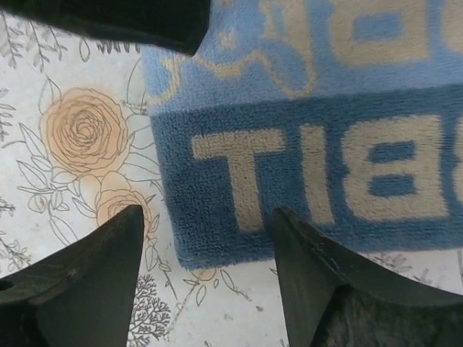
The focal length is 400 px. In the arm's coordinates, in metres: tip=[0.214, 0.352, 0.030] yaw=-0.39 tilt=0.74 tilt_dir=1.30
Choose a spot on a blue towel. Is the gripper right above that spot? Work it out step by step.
Blue towel: at (376, 104)
Spot straight below the gripper: (209, 207)
Gap right in the picture ~ 0.061 m
Gap up in the picture ~ 0.040 m
Picture right, in the arm's axes = (cos(yaw), sin(yaw)) = (cos(-0.39), sin(-0.39)) = (0.925, -0.380)
Picture up, in the arm's axes = (-sin(yaw), cos(yaw)) = (0.380, 0.925)
Move = gap right * picture right + gap up * picture up = 0.061 * (0.925, -0.380) + 0.040 * (0.380, 0.925) = (0.072, 0.014) m
Target = tip + move = (0.214, 0.352) + (0.072, 0.014) = (0.286, 0.366) m
Distance to move = sqrt(0.072**2 + 0.014**2) = 0.073 m
Lined up (within 0.02 m)? 0.073 >= 0.02, so no
